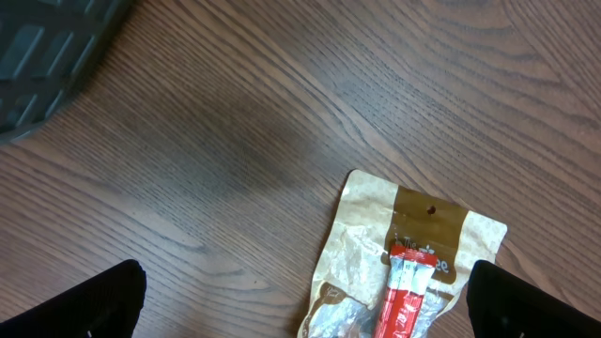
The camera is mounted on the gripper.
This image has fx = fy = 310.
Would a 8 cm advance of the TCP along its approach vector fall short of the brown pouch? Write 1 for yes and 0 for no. 1
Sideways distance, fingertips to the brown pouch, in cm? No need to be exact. 7 cm to the right.
